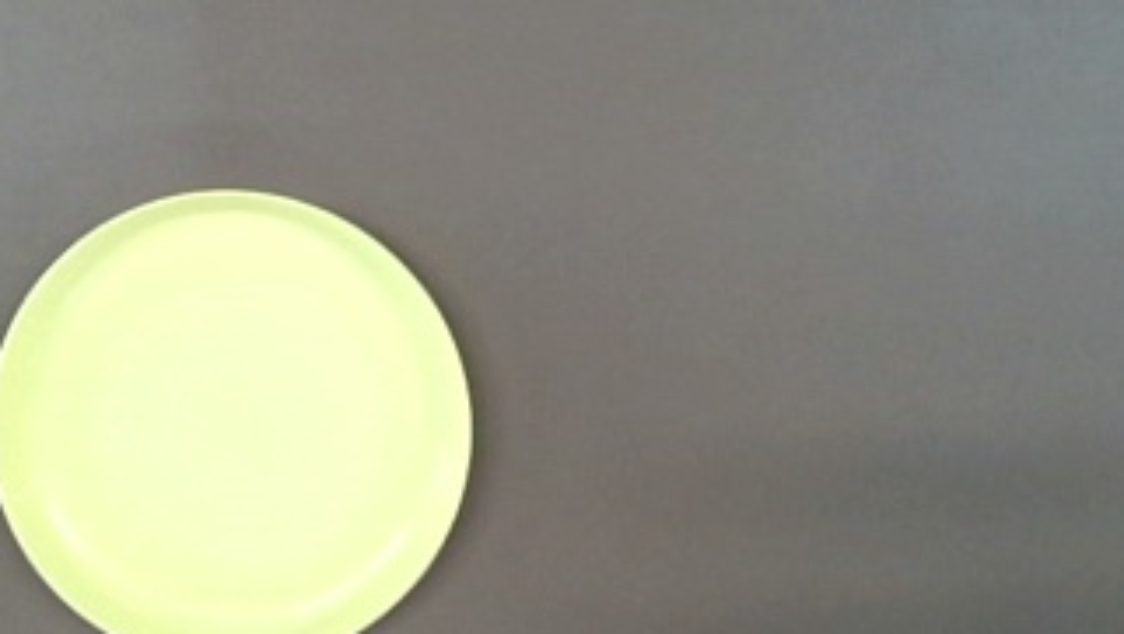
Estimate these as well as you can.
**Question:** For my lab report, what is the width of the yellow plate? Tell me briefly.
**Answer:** Around 186 millimeters, I'd say.

